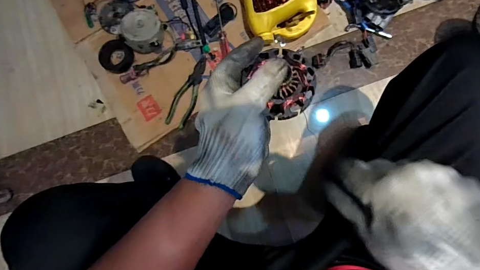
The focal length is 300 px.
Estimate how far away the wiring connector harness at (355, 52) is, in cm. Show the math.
Edge pixels: (311, 58), (375, 56)
Physical size ≈ 17.0 cm
Apparent size = √((375 − 311)² + (58 − 56)²) = 64 px
Depth = focal length × physical size / apparent size = 300 × 17.0 / 64 = 79.7 cm
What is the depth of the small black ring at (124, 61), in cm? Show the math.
Edge pixels: (98, 56), (134, 56)
Physical size ≈ 10.2 cm
Apparent size = 134 − 98 = 36 px
Depth = focal length × physical size / apparent size = 300 × 10.2 / 36 = 85.0 cm
